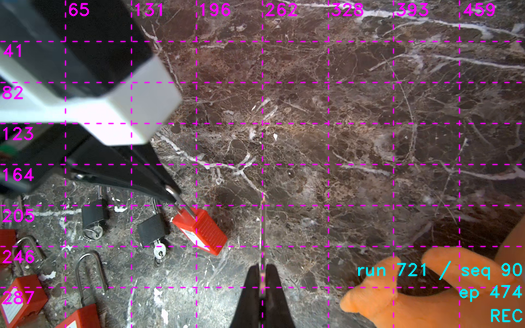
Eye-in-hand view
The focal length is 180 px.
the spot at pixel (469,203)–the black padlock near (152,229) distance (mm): 339
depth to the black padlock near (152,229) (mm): 228
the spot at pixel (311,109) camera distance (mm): 230
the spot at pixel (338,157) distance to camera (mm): 211
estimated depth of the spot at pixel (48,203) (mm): 287
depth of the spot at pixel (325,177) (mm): 208
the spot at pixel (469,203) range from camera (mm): 175
